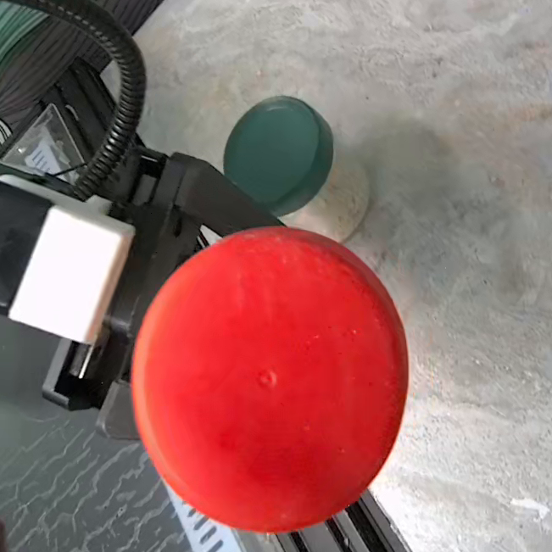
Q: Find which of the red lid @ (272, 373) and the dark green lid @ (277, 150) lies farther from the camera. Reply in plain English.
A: The dark green lid is deeper.
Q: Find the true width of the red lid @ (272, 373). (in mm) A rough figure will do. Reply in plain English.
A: 61 millimeters wide.
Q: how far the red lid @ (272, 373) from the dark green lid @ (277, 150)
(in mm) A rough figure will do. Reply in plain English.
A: That's roughly 296 millimeters.
